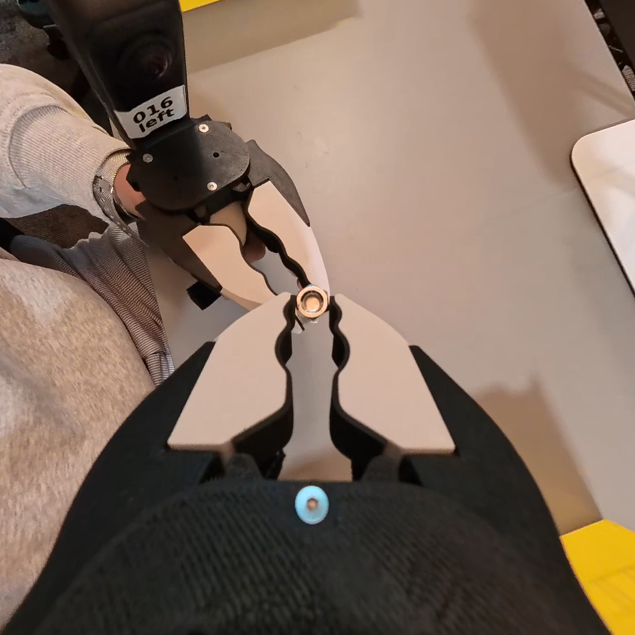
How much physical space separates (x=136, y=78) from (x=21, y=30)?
1844 millimetres

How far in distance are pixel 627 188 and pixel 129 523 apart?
1.585 feet

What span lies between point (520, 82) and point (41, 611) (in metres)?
0.504

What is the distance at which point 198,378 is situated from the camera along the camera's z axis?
81 mm

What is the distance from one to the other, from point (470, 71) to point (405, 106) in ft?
0.295

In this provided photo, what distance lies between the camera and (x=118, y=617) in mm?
39

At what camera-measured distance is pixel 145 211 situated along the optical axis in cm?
16.6

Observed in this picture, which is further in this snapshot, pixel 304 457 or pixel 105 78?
pixel 304 457

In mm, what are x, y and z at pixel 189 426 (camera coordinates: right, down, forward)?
(-31, 27, 68)

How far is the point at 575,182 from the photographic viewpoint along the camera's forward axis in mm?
310

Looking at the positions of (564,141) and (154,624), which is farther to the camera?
(564,141)

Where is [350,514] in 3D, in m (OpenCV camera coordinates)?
(0.006, 0.035, 0.050)

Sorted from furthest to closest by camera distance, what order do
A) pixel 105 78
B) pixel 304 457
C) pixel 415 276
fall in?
pixel 415 276 → pixel 304 457 → pixel 105 78

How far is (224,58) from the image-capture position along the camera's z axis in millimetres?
319

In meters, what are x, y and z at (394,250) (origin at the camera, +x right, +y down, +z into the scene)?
(0.082, -0.073, 0.299)

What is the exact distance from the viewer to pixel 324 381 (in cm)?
28.4

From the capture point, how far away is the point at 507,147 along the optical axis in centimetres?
31.3

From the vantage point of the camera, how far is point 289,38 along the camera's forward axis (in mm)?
323

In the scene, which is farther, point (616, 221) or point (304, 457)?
point (616, 221)

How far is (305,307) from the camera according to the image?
0.462 ft

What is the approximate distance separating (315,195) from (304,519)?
0.307 meters

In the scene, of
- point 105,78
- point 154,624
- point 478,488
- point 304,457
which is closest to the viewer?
point 154,624

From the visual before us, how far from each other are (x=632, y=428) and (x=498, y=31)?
18.25 inches
